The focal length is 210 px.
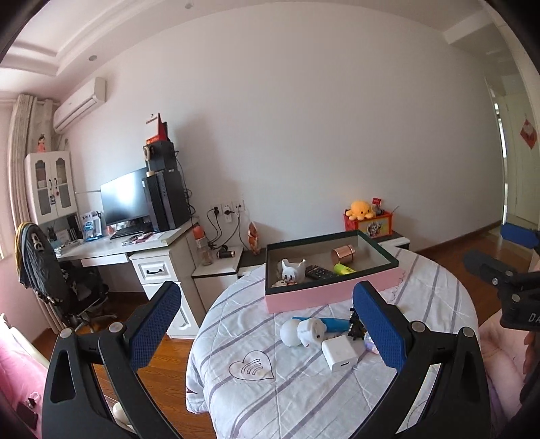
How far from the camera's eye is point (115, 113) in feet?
4.418

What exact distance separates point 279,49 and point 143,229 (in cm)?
173.5

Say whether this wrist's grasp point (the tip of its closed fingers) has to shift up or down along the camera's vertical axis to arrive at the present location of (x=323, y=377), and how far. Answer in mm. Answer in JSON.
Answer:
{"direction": "down", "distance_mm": 173}

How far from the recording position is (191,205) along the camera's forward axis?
152.1cm

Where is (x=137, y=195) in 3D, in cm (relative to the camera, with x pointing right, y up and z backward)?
(-96.2, 20.5, -134.6)

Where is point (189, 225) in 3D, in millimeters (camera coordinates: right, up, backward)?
(-517, -22, -1369)

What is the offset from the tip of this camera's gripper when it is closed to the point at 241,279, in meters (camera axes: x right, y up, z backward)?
(-0.062, -0.117, -0.407)

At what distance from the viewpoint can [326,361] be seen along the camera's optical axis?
239 mm

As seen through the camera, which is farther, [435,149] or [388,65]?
[435,149]

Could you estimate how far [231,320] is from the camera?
0.369 metres

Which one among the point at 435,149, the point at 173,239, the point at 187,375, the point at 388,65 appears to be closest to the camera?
the point at 187,375

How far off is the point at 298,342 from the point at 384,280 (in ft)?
0.717

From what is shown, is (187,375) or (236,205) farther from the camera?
(236,205)

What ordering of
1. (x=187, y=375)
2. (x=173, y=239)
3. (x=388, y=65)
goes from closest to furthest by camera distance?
(x=187, y=375), (x=173, y=239), (x=388, y=65)

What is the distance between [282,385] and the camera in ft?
0.703

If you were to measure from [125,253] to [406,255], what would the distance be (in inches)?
53.20

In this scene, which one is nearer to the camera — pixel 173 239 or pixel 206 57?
pixel 173 239

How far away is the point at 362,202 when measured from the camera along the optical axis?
1321 millimetres

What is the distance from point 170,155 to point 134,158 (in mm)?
486

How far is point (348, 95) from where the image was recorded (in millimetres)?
1303

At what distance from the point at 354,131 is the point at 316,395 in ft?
5.279

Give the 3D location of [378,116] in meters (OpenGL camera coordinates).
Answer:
(0.912, 0.845, -1.329)

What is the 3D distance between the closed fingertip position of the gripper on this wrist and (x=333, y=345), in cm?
20.9

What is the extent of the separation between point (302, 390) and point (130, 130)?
1.972 meters

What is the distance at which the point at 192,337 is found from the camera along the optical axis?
1191 mm

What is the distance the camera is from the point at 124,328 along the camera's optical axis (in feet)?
0.205

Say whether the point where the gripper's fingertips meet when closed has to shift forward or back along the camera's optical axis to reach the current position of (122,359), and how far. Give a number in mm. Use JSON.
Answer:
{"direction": "back", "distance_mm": 85}
